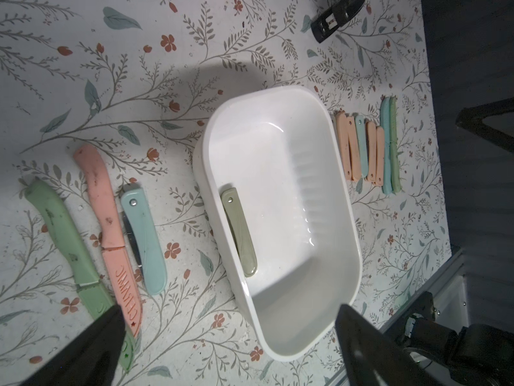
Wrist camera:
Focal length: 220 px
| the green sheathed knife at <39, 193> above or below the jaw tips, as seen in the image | Above |
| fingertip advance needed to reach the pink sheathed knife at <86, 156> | 11.1 centimeters |
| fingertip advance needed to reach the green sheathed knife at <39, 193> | 8.7 centimeters |
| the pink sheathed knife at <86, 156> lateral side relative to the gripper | Left |
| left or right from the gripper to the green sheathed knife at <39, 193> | Left |
